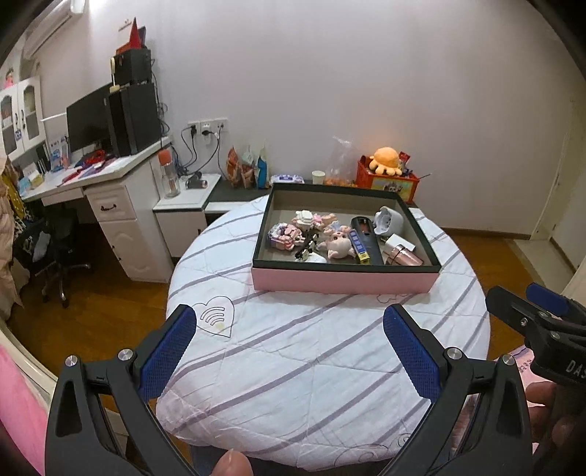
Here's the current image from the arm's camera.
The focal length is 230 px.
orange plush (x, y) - (387, 169)
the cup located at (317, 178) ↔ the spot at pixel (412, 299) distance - 40.0 in
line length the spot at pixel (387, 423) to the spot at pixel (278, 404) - 4.9 in
